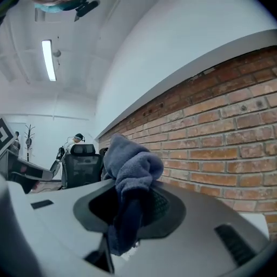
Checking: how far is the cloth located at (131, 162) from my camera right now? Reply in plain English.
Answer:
Looking through the camera, the cloth located at (131, 162) is about 8.8 centimeters away.
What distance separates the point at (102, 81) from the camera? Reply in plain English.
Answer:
In this image, the depth of the point at (102, 81) is roughly 213.7 centimeters.
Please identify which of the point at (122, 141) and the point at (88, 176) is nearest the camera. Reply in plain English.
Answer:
In the depth comparison of the point at (122, 141) and the point at (88, 176), the closer one is the point at (122, 141).
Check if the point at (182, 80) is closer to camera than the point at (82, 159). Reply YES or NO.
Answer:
YES
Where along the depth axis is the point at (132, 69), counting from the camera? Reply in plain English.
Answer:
From the viewpoint of this photo, the point at (132, 69) is 66.3 centimeters away.
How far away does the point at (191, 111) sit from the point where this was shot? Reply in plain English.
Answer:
The depth at the point at (191, 111) is 40.5 centimeters.
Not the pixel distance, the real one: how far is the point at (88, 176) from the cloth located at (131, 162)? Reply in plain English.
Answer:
The actual distance between the point at (88, 176) and the cloth located at (131, 162) is close to 117.4 centimeters.
